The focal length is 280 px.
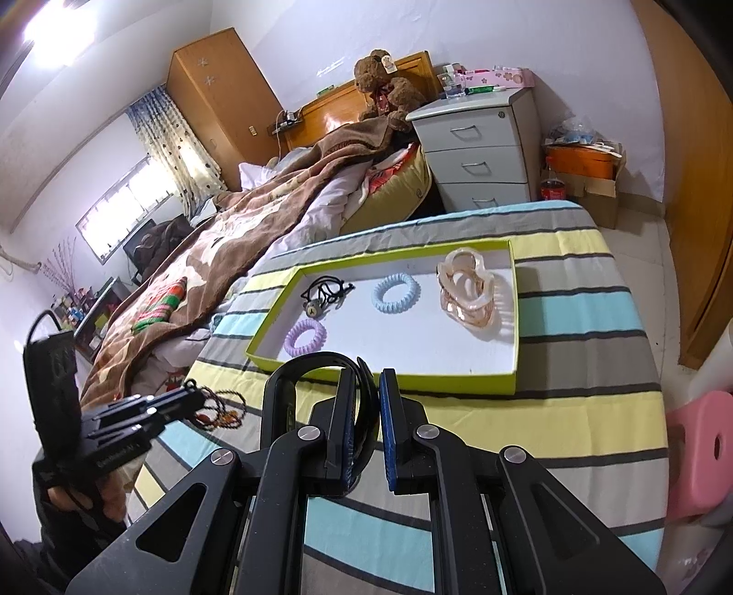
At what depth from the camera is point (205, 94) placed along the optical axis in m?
1.439

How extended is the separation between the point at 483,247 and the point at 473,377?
150mm

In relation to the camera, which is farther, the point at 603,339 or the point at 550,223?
the point at 550,223

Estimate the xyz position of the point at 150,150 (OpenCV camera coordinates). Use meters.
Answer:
(-2.037, -1.494, 1.789)

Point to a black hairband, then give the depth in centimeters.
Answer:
(305, 371), 12.9 centimeters

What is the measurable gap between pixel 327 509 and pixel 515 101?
3.518 ft

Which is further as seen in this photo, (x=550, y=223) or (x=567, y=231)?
(x=550, y=223)

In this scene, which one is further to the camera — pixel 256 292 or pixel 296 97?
pixel 296 97

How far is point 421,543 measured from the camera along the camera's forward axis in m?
0.134

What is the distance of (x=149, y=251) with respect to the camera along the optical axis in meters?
1.911

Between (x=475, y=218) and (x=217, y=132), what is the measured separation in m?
2.345

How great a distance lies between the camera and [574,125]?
0.729m

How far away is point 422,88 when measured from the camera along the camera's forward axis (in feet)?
3.325

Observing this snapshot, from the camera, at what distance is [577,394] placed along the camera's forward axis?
0.505 feet

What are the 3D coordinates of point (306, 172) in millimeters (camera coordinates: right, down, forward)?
(-255, -589, 1117)

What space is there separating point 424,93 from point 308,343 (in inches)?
51.75

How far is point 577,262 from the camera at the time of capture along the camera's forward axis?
229 millimetres

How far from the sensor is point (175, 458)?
271 mm
